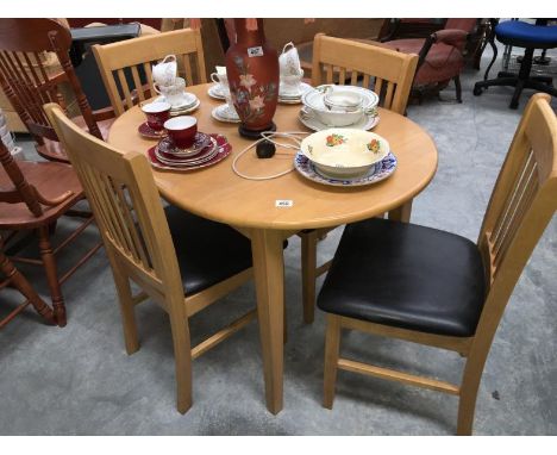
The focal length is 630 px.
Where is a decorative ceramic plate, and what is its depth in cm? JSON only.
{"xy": [363, 180], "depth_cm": 159.7}
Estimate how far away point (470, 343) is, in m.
1.60
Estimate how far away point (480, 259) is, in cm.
175.0
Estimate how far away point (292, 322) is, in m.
2.19
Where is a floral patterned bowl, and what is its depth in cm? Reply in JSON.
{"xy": [344, 151], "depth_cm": 169.7}
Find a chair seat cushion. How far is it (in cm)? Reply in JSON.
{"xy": [406, 278], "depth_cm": 168.5}
